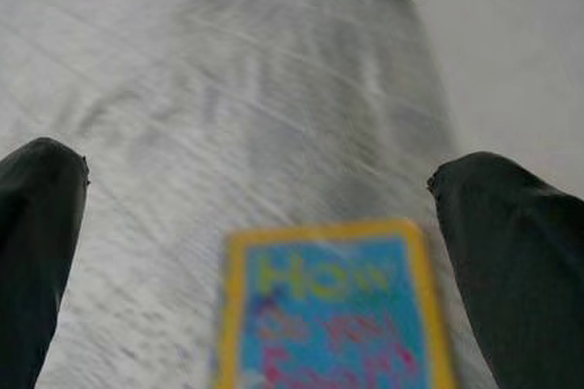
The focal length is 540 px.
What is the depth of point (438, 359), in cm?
37.2
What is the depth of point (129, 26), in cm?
89.1
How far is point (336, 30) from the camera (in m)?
0.708
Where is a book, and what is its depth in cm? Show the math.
Location: (333, 364)
Edge pixels: (219, 338), (447, 342)
Size in the image = √((447 − 219)² + (342 − 338)²) = 228 px
Physical size ≈ 16.7 cm
Distance from the camera = focal length × physical size / size in the image = 540 × 16.7 / 228 = 39.6 cm
